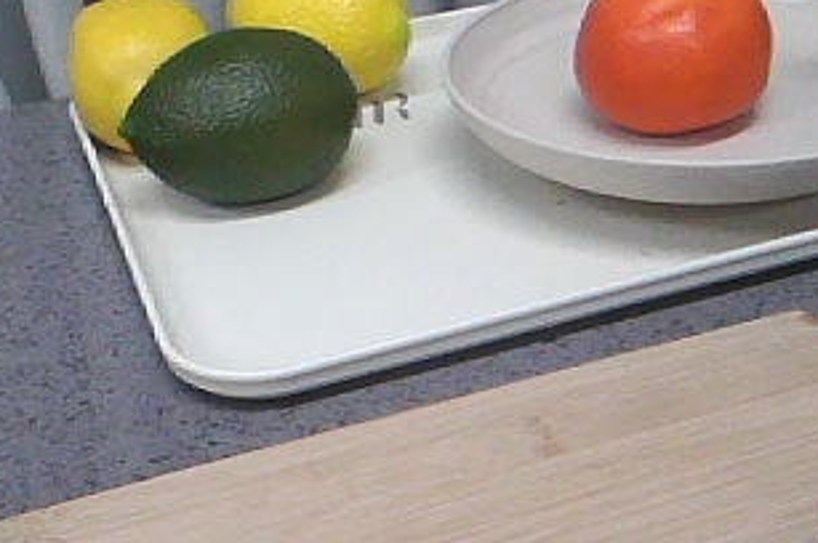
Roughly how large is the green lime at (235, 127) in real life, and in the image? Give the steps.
Physical size ~ 7.4 cm
Edges: (176, 187), (319, 44)
Apparent size = sqrt((319 - 176)**2 + (187 - 44)**2) = 202 px
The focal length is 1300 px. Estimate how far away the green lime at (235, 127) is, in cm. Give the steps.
Depth = focal length * physical size / apparent size = 1300 * 7.4 / 202 = 47.6 cm
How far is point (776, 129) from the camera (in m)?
0.507
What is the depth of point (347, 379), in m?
0.395
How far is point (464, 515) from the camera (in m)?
0.323
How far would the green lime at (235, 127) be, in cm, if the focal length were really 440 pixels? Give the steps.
Depth = focal length * physical size / apparent size = 440 * 7.4 / 202 = 16.1 cm
